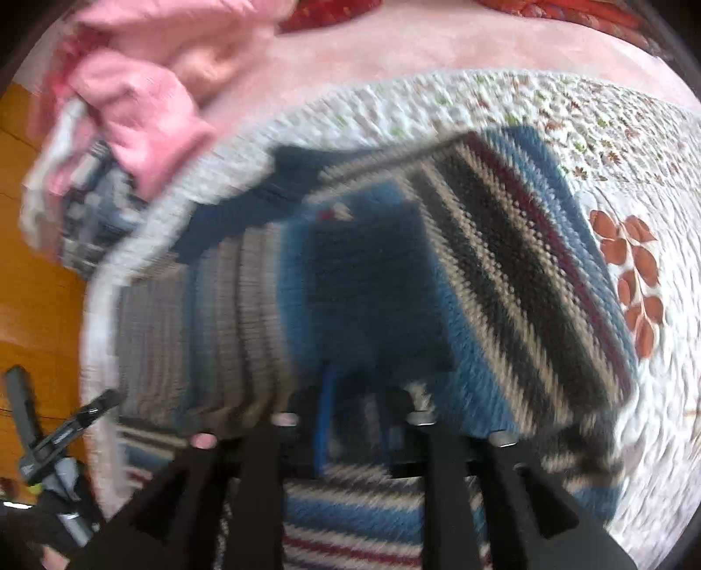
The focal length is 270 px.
**Estimate the distance between the camera and the spot at pixel (237, 398).
1. 163 mm
2. 269 mm**
1. 163 mm

**Find the distance between the spot at pixel (511, 130) and the spot at pixel (404, 308).
1. 138 mm
2. 197 mm
3. 282 mm
4. 402 mm**
1. 138 mm

**What depth does the camera see the spot at pixel (419, 316) at?
1. 79 mm
2. 221 mm
3. 132 mm
4. 47 mm**
3. 132 mm

**Measure the spot at pixel (280, 74) to the spot at pixel (408, 322), straight line.
1. 434 mm
2. 1134 mm
3. 269 mm
4. 702 mm**
1. 434 mm

**please estimate depth for the spot at pixel (404, 308)
1. 66 mm
2. 276 mm
3. 135 mm
4. 33 mm**
3. 135 mm

